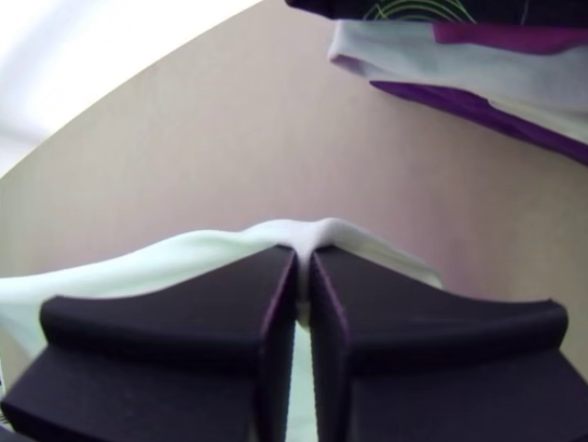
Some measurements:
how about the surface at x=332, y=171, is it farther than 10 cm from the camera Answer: yep
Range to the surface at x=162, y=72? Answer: 37.3 cm
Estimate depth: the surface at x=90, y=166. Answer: 42.5 cm
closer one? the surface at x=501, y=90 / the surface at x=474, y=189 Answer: the surface at x=501, y=90
